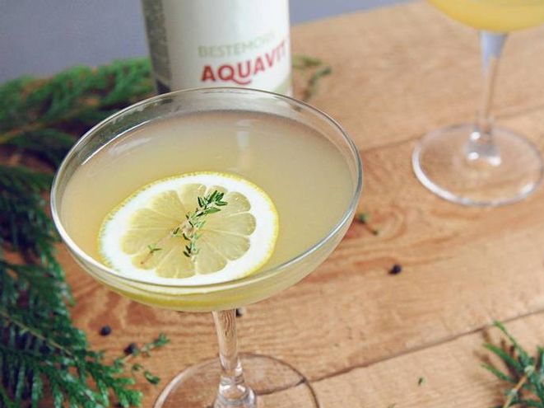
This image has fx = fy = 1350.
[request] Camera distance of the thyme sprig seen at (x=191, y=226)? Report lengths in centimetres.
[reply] 42.6 cm
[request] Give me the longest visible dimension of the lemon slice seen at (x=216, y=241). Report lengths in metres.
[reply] 0.057 m
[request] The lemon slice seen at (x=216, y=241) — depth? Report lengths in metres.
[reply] 0.427 m
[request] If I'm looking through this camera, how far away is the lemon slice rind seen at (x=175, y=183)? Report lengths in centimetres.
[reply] 44.6 cm
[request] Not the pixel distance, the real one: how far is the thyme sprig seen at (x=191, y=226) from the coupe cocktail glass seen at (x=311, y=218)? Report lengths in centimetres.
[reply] 3.9 cm
